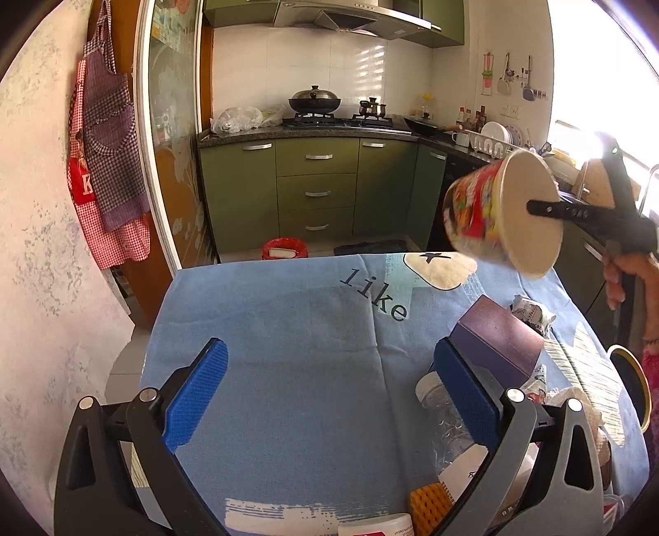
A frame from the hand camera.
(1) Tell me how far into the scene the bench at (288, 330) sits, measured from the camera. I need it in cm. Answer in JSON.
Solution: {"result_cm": 24.9}
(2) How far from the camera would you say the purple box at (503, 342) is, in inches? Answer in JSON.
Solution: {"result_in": 6.0}
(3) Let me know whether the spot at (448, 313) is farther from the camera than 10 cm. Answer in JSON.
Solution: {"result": true}
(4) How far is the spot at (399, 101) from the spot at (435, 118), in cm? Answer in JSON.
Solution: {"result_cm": 39.0}
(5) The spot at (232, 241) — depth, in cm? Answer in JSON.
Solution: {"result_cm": 144.6}
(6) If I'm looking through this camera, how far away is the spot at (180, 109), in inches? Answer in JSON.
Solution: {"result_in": 32.2}
